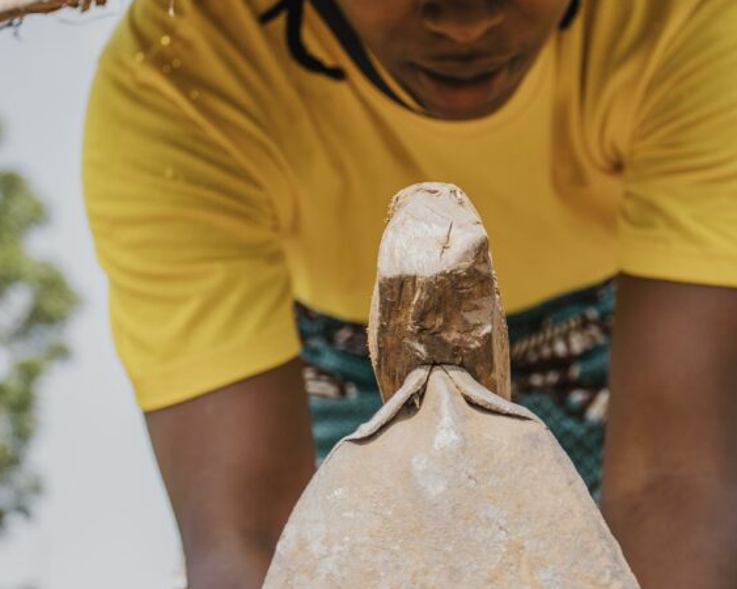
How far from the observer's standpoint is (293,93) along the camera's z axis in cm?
211

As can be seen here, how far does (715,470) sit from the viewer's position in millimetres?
1831

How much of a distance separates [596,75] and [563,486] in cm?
100

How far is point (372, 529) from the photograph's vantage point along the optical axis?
1174mm

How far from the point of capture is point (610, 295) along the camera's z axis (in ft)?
7.63

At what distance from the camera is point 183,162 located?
78.9 inches

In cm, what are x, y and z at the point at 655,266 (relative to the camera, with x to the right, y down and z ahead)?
(37, -4, 188)

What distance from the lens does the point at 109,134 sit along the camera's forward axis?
205cm

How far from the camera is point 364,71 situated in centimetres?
204

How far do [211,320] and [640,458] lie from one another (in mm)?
588

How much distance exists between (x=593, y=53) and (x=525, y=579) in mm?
1070

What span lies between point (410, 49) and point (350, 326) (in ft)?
2.15

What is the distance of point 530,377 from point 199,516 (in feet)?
2.28

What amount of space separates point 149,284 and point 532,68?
1.95ft

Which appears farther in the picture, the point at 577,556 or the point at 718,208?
the point at 718,208

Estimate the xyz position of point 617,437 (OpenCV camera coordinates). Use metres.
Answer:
(0.31, 0.18, 1.87)

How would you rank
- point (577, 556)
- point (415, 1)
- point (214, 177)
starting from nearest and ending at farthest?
1. point (577, 556)
2. point (415, 1)
3. point (214, 177)

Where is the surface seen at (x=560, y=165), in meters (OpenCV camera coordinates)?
(0.28, -0.19, 2.15)

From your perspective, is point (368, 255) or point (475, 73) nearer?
point (475, 73)

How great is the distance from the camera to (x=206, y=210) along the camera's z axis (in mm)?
2018

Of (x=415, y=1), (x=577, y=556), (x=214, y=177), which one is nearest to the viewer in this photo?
(x=577, y=556)

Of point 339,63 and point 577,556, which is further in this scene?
point 339,63

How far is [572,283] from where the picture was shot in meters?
2.30
